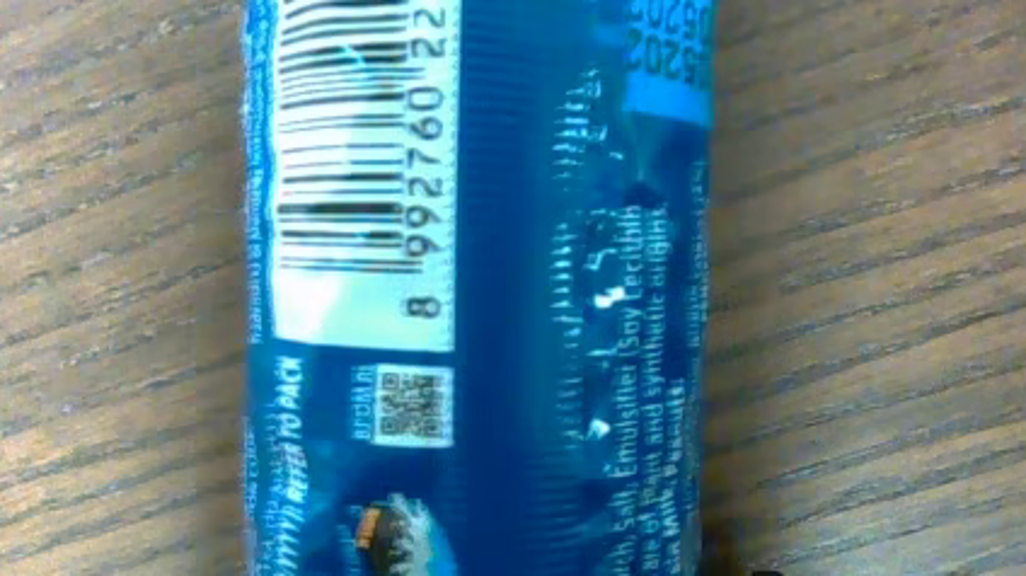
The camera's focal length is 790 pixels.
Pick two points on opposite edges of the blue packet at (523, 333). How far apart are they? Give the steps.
True size ≈ 3.9 cm
Endpoints: (250, 333), (702, 333)
Apparent size = 702 - 250 = 452 px
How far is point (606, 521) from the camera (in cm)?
6.3
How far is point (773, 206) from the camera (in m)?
0.10
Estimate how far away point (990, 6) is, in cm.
9.4
